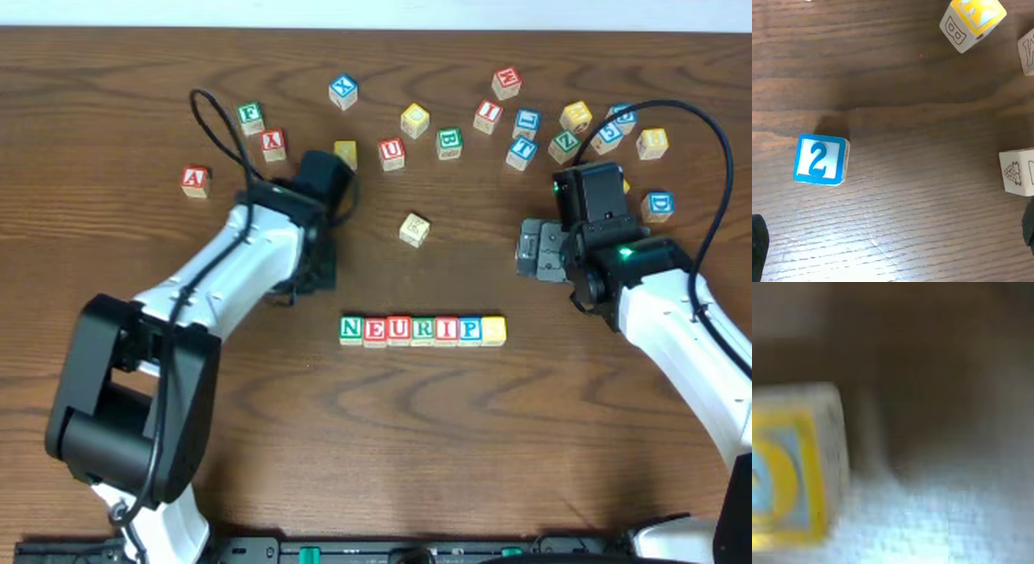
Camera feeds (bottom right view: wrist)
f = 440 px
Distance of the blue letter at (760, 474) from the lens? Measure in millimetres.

90mm from the camera.

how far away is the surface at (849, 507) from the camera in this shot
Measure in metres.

The surface at (849, 507) sits about 0.123m away.

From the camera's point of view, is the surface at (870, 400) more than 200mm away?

no

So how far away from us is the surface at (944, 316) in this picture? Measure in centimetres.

11.1cm from the camera.

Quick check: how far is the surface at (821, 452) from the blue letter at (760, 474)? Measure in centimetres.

That's roughly 1.4cm.

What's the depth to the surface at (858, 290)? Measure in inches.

About 4.4in from the camera.

